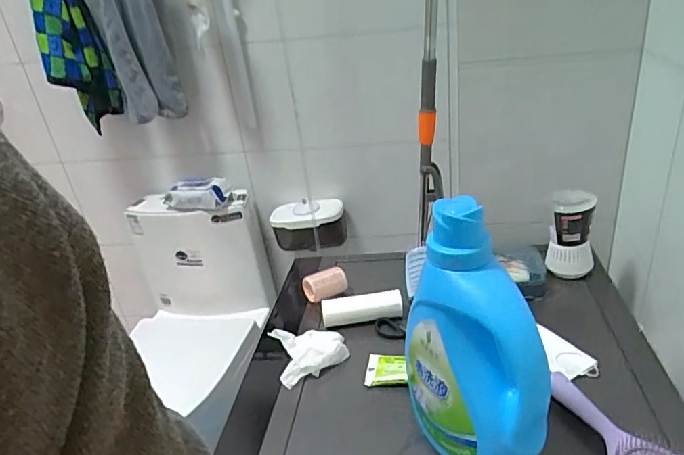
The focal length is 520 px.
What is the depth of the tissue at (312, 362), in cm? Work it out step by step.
Edge pixels: (267, 335), (342, 336)
Real span ≈ 10.8 cm
Apparent span = sqrt((342 - 267)^2 + (336 - 335)^2) = 75 px
Distance from the camera = focal length * real span / apparent span = 520 * 10.8 / 75 = 74.9 cm
